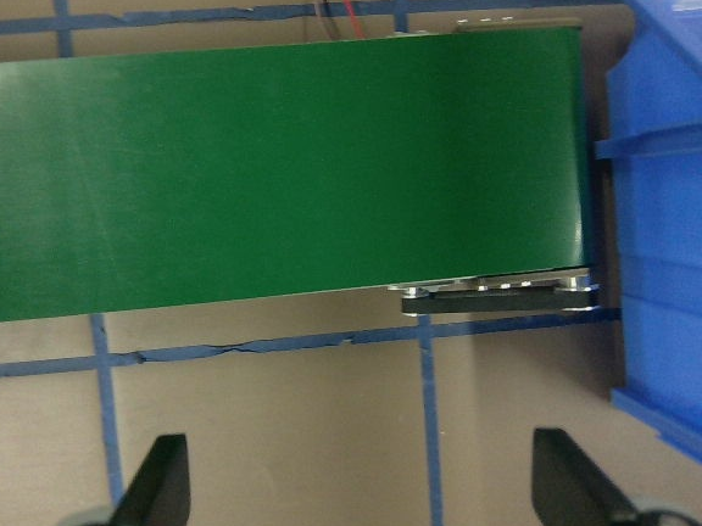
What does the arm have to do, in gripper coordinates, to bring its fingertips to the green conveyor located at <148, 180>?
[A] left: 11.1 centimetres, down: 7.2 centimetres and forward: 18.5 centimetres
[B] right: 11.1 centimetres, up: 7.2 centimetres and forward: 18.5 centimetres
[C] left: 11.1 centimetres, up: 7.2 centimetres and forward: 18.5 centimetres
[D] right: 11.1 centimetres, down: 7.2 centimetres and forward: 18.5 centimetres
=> C
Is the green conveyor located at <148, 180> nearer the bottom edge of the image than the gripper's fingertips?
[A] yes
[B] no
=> B
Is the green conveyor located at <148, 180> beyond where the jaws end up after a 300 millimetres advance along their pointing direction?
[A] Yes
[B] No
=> B
